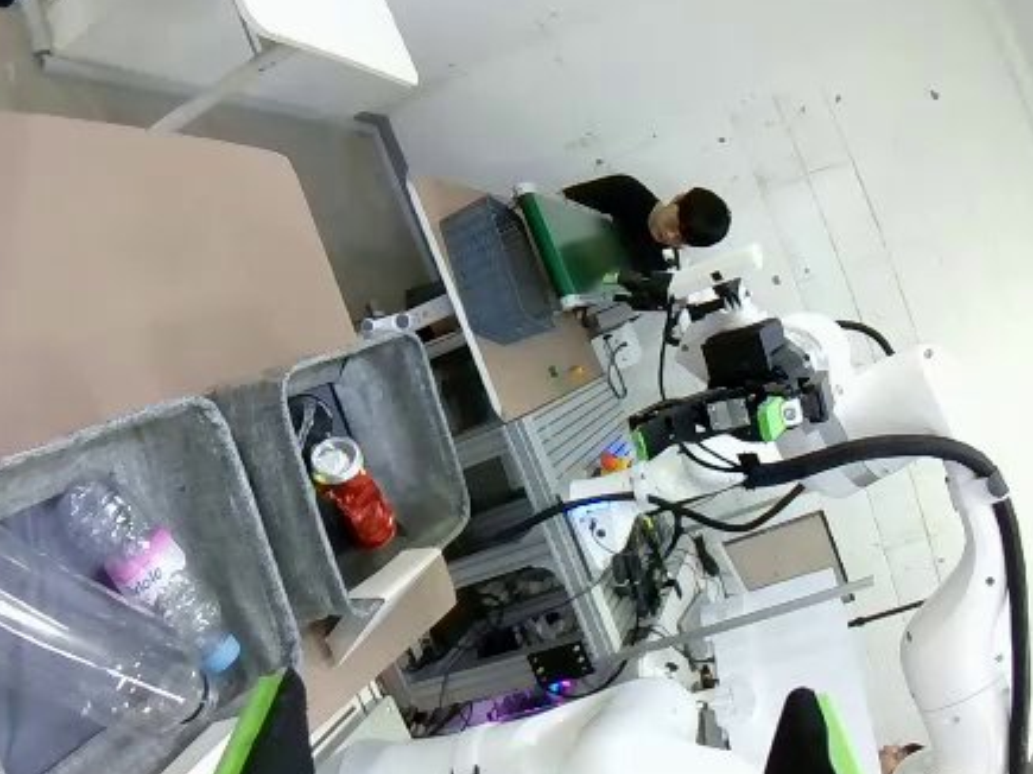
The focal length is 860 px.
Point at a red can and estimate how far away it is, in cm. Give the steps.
Position in the image: (340, 478)
Edges: (323, 440), (380, 545)
Span in pixels = sqrt((380 - 323)**2 + (545 - 440)**2) = 119 px
Real span ~ 11.9 cm
Depth = focal length * real span / span in pixels = 860 * 11.9 / 119 = 86.0 cm
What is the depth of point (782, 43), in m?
2.504
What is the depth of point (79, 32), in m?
1.758
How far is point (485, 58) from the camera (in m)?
2.846
